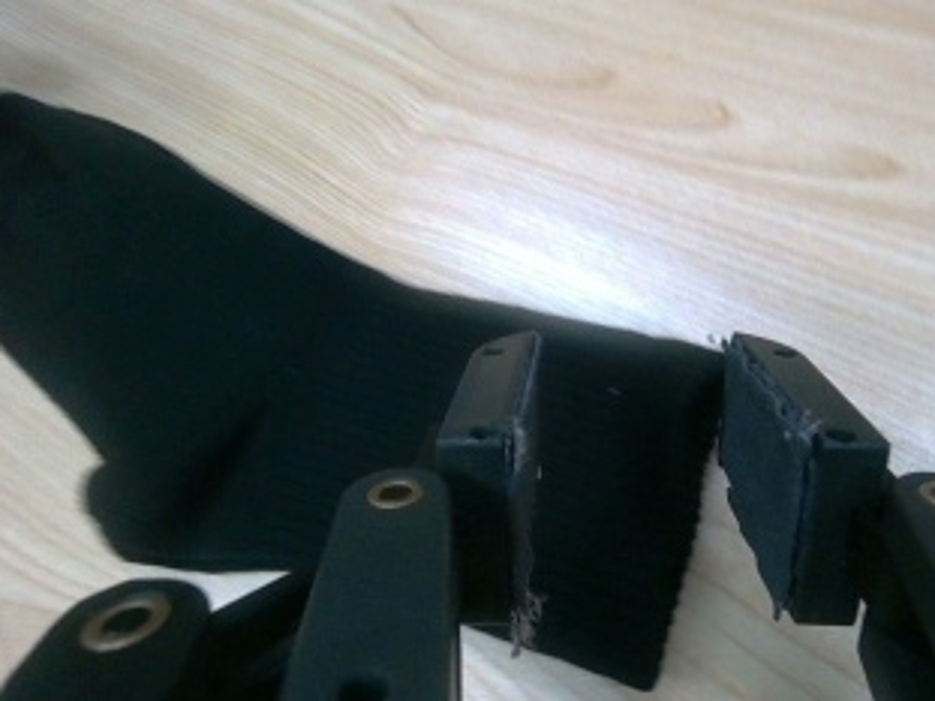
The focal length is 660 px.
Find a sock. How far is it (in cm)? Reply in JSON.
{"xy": [248, 368], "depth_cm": 18.0}
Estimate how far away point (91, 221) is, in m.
0.207
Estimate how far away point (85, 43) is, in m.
0.273
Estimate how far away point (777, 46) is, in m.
0.206
